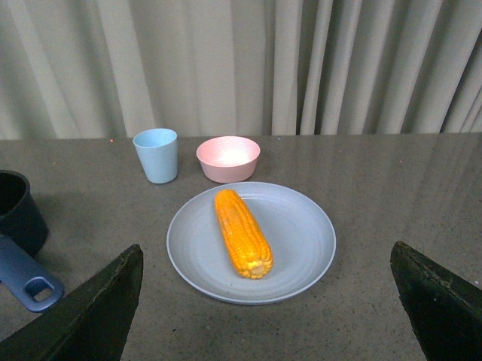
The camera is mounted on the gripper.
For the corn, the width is 4.6 centimeters.
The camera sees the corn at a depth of 35.1 centimeters.
